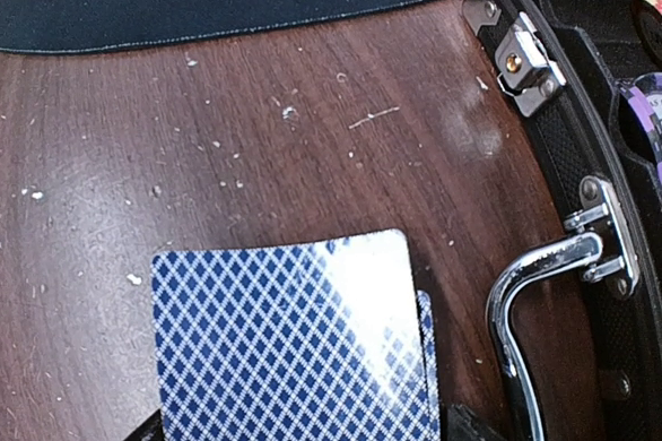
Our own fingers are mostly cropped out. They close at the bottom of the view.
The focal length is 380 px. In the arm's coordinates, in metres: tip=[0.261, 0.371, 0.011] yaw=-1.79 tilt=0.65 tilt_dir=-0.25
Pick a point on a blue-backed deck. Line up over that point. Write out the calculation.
Blue-backed deck: pixel (295, 353)
Spot straight below the gripper: (312, 432)
Gap right in the image ≈ -0.003 m
Gap up in the image ≈ 0.024 m
Image right, in the arm's axes = (cos(yaw), sin(yaw)) = (cos(-1.79), sin(-1.79)) = (-0.217, -0.976)
Image up, in the arm's axes = (-sin(yaw), cos(yaw)) = (0.976, -0.217)
Move = gap right * image right + gap up * image up = -0.003 * (-0.217, -0.976) + 0.024 * (0.976, -0.217) = (0.024, -0.002) m
Goal = tip + move = (0.261, 0.371) + (0.024, -0.002) = (0.285, 0.369) m
Length of the move = sqrt(0.024^2 + (-0.002)^2) = 0.024 m
Lined up before the move (within 0.02 m)? 0.024 >= 0.02, so no
